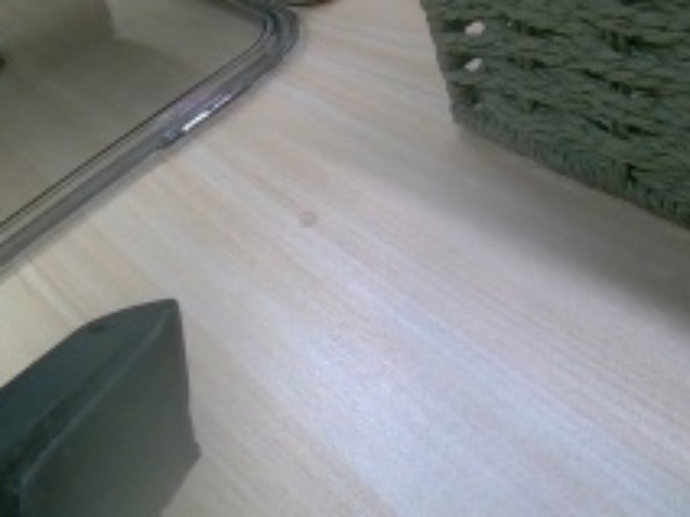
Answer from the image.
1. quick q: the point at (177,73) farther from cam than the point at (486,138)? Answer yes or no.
Yes
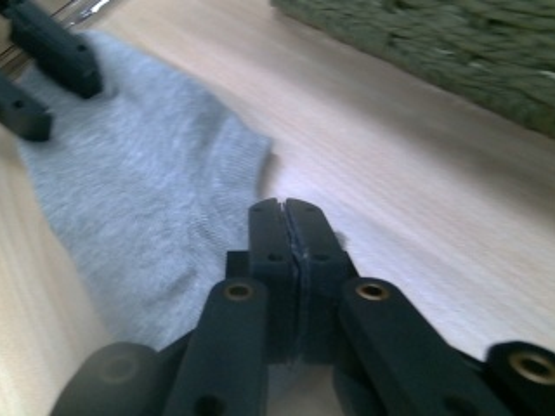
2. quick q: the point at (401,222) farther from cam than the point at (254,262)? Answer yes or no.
Yes
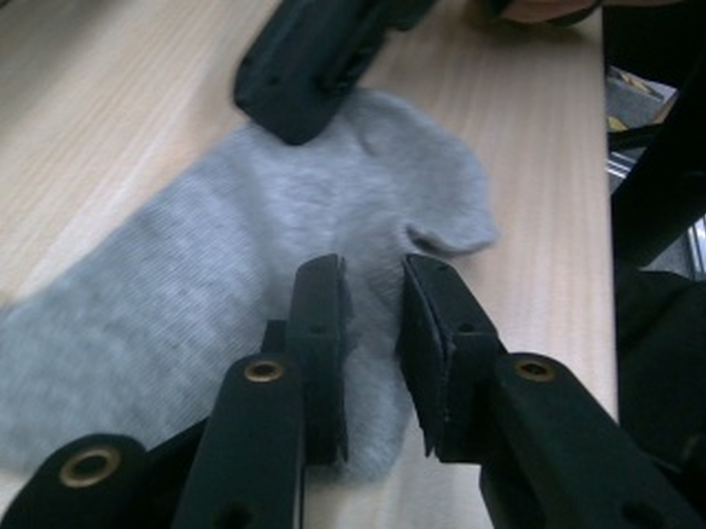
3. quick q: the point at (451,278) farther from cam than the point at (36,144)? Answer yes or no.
No
